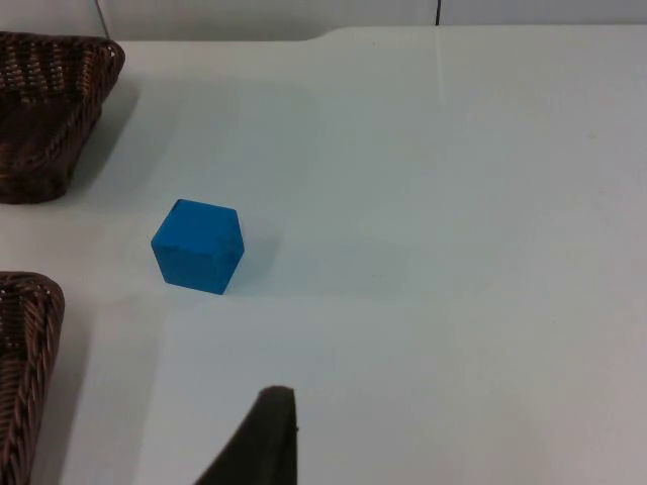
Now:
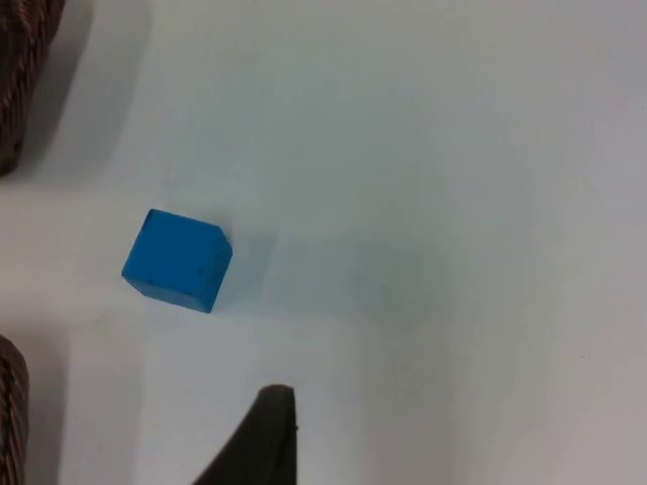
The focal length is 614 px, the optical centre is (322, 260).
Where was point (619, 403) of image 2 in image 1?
[596, 353]
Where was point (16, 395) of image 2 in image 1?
[53, 317]
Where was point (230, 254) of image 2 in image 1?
[243, 249]
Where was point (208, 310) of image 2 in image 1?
[221, 292]
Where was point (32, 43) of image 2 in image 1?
[93, 92]
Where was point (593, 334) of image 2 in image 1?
[566, 301]
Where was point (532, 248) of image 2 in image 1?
[504, 240]
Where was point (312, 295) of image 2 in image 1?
[315, 278]
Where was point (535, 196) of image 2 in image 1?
[503, 205]
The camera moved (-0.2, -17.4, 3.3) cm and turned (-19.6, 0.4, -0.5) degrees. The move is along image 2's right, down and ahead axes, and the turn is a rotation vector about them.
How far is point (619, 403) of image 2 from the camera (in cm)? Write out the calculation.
In image 1: (596, 353)
Lens distortion: small
Without the rotation = (596, 353) rotated by (19.6, -0.4, 0.5) degrees = (593, 143)
Parallax in y = 143 - 403 = -260 px
Pixels from centre = 143 - 260 = -117 px
Depth = (focal length * move down - pixels from centre * move ahead) / parallax = (614 * (-17.4) - (-117) * 3.3) / (-260) = (-10683.6 - (-386.1)) / (-260) = -10297.5 / (-260) = 39.6 cm
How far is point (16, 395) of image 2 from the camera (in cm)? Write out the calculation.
In image 1: (53, 317)
Lens distortion: small
Without the rotation = (53, 317) rotated by (19.6, -0.4, 0.5) degrees = (41, 101)
Parallax in y = 101 - 395 = -294 px
Pixels from centre = 101 - 260 = -159 px
Depth = (focal length * move down - pixels from centre * move ahead) / parallax = (614 * (-17.4) - (-159) * 3.3) / (-294) = (-10683.6 - (-524.7)) / (-294) = -10158.9 / (-294) = 34.6 cm
